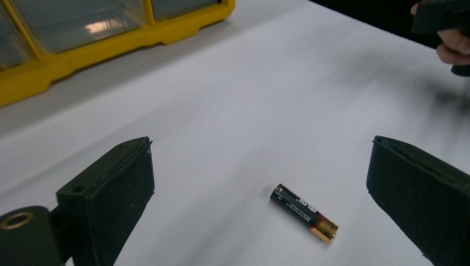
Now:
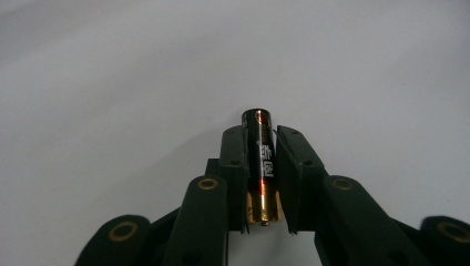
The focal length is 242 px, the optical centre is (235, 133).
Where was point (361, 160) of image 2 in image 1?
[353, 207]
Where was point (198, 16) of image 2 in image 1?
[232, 123]
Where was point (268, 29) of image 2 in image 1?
[277, 128]
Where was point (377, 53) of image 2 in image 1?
[347, 136]
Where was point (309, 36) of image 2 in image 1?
[303, 129]
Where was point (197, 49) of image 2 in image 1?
[236, 145]
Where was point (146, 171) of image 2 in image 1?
[222, 229]
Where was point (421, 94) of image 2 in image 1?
hidden
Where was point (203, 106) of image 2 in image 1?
[248, 183]
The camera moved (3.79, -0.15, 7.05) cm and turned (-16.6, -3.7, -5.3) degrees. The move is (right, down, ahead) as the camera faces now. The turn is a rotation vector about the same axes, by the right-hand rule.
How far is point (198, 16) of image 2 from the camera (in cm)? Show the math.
Match in image 1: (232, 123)
Lens distortion: small
With the camera's turn undone = (232, 123) rotated by (16.6, 3.7, 5.3) degrees = (252, 50)
Shift in x = 252 - 198 = 54 px
Pixels from centre = 252 - 235 = 17 px
Depth = (focal length * move right - pixels from centre * move ahead) / shift = (242 * 3.79 - 17 * 7.05) / 54 = (917.18 - 119.85) / 54 = 797.33 / 54 = 14.8 cm
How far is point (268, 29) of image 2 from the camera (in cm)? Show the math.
Match in image 1: (277, 128)
Lens distortion: small
With the camera's turn undone = (277, 128) rotated by (16.6, 3.7, 5.3) degrees = (300, 60)
Shift in x = 300 - 268 = 32 px
Pixels from centre = 300 - 235 = 65 px
Depth = (focal length * move right - pixels from centre * move ahead) / shift = (242 * 3.79 - 65 * 7.05) / 32 = (917.18 - 458.25) / 32 = 458.93 / 32 = 14.3 cm
